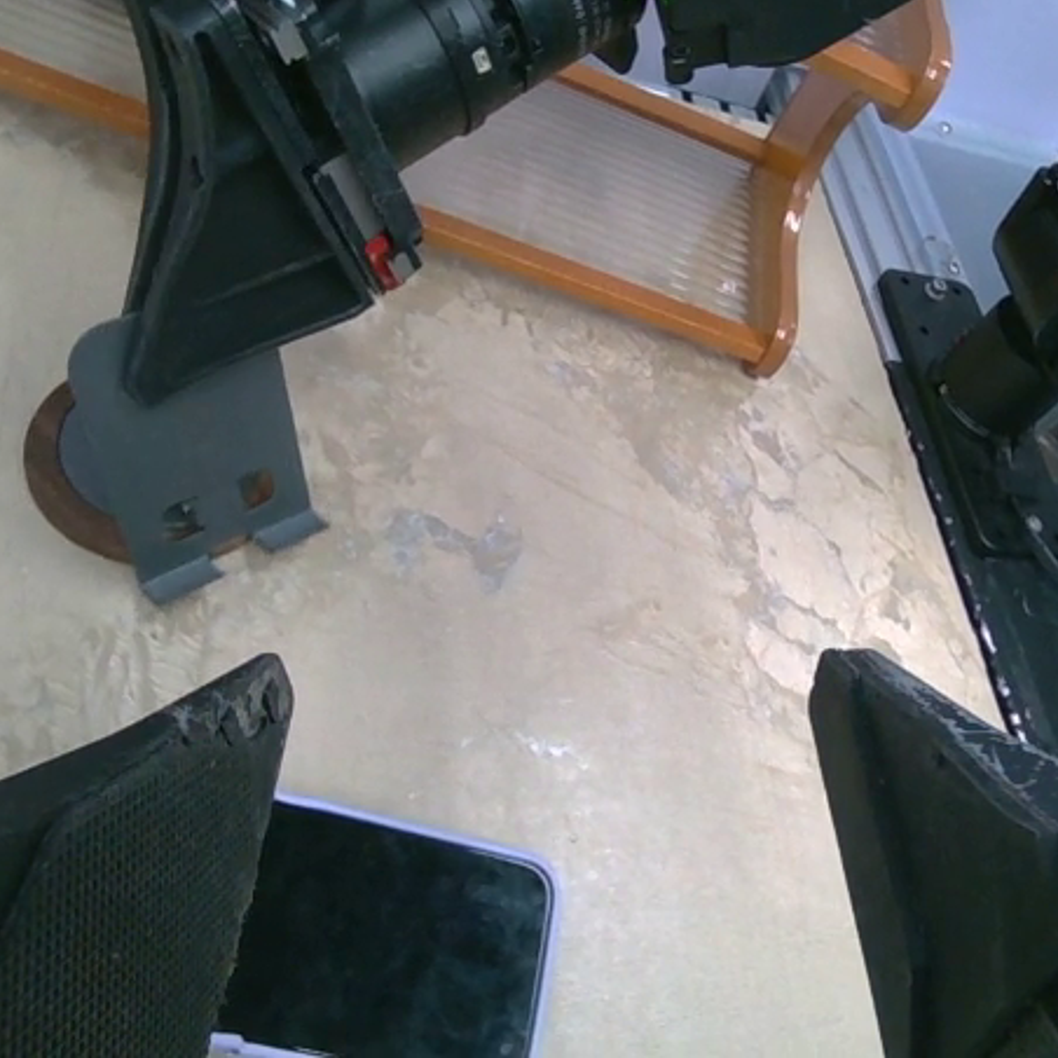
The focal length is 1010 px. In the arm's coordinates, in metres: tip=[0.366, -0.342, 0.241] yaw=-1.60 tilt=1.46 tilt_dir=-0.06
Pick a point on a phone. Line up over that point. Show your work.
Phone: at (389, 946)
Going straight down, the gripper lands at: (367, 965)
Gap right in the image: about 0.007 m
Gap up in the image: about 0.006 m
Image right, in the arm's axes = (cos(yaw), sin(yaw)) = (cos(-1.60), sin(-1.60)) = (-0.029, -1.000)
Image up, in the arm's axes = (-sin(yaw), cos(yaw)) = (1.000, -0.029)
Move = gap right * image right + gap up * image up = 0.007 * (-0.029, -1.000) + 0.006 * (1.000, -0.029) = (0.006, -0.007) m
Target = tip + move = (0.366, -0.342) + (0.006, -0.007) = (0.372, -0.349) m
Distance to move = sqrt(0.006^2 + (-0.007)^2) = 0.009 m
Lined up before the move (within 0.02 m)? 0.009 < 0.02, so yes
